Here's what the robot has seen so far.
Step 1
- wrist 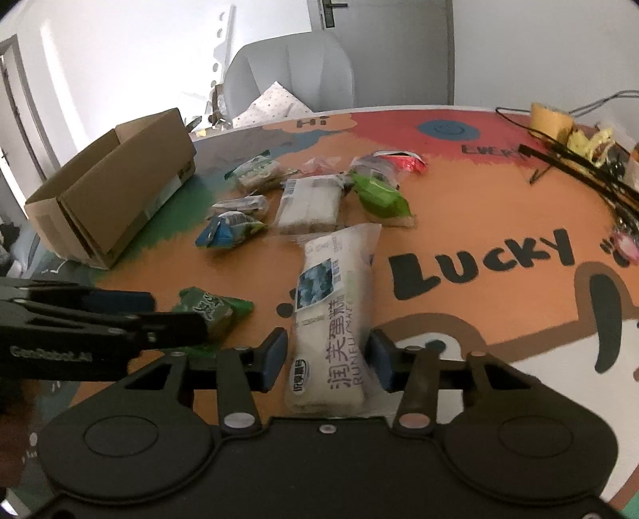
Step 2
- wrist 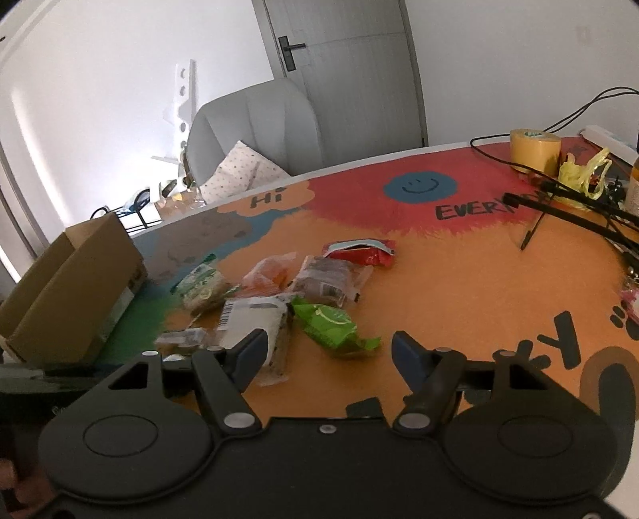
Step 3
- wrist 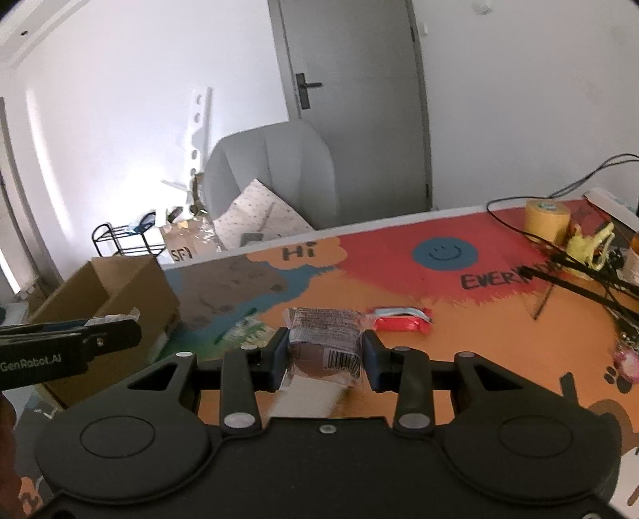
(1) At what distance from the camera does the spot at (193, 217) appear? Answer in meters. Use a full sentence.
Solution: The spot at (193, 217) has a depth from the camera of 1.667 m.
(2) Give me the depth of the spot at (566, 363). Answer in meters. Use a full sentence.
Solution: Measured from the camera, the spot at (566, 363) is 0.204 m away.
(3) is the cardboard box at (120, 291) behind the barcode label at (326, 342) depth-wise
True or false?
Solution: true
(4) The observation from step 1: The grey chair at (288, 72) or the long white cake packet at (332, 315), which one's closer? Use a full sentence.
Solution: The long white cake packet at (332, 315) and the grey chair at (288, 72) differ in depth, and the closer of them is the long white cake packet.
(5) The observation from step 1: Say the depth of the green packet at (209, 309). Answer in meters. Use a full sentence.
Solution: The photo places the green packet at (209, 309) at a depth of 0.169 m.
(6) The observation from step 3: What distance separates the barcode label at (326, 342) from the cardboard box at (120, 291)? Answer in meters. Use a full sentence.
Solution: The estimated distance from the cardboard box at (120, 291) to the barcode label at (326, 342) is 0.249 m.
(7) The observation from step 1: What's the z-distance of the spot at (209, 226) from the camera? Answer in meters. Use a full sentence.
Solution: In camera coordinates, the spot at (209, 226) has a depth of 0.235 m.
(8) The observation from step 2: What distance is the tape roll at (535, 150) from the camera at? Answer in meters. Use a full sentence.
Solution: The camera is separated from the tape roll at (535, 150) by 0.300 m.
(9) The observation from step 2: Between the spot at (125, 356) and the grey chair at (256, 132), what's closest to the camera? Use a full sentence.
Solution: Comparing the spot at (125, 356) and the grey chair at (256, 132), the smaller distance from the camera belongs to the spot at (125, 356).
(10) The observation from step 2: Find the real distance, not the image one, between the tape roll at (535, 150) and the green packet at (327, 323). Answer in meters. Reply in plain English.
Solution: Straight-line distance, the tape roll at (535, 150) to the green packet at (327, 323): 0.349 m.
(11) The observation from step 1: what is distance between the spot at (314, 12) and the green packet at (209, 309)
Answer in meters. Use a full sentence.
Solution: Measured in 3D, the distance from the spot at (314, 12) to the green packet at (209, 309) is 1.884 m.
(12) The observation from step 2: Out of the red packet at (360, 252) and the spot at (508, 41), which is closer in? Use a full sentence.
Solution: When the red packet at (360, 252) and the spot at (508, 41) are compared by distance to the camera, the closer is the red packet at (360, 252).
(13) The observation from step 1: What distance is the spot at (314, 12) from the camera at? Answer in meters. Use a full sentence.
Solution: From the lens, the spot at (314, 12) is about 1.299 m away.
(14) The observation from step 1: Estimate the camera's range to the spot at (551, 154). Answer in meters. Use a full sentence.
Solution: Measured from the camera, the spot at (551, 154) is 0.315 m away.
